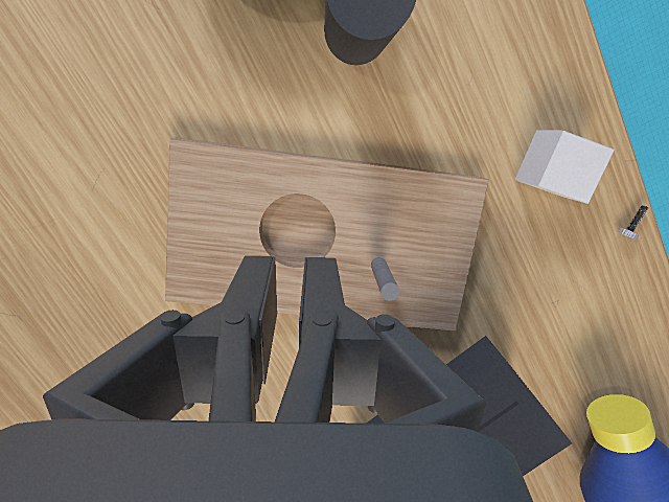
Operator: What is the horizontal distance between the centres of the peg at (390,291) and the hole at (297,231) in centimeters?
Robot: 4.6
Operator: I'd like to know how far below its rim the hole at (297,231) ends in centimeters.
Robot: 1.1
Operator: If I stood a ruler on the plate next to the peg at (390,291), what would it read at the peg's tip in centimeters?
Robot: 4.0
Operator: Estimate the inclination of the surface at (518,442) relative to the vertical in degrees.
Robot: 0
